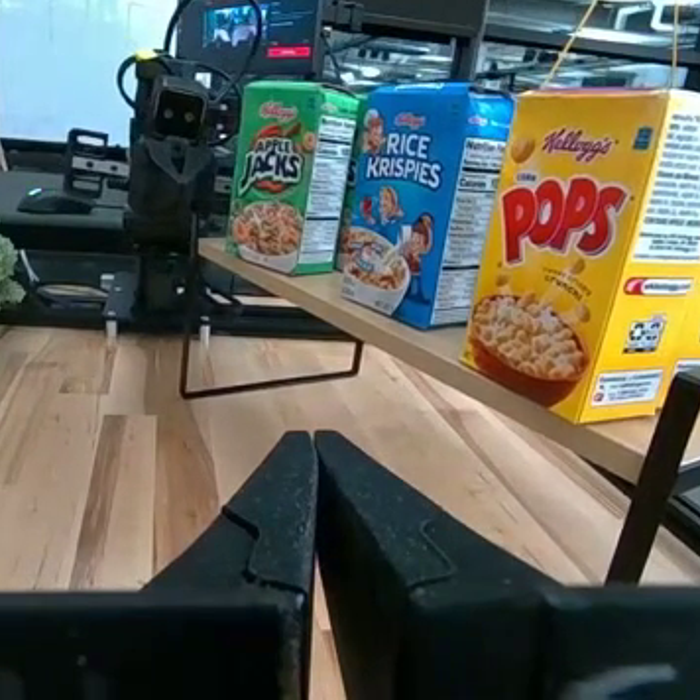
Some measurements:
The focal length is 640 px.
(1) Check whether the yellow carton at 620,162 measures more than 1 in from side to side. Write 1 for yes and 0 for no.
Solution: 1
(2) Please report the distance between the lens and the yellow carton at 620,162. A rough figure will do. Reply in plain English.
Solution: Its depth is about 9 in.
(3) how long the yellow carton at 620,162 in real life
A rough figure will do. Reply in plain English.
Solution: I make the yellow carton at 620,162 about 5 in.
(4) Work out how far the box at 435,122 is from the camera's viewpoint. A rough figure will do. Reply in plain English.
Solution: Around 13 in.
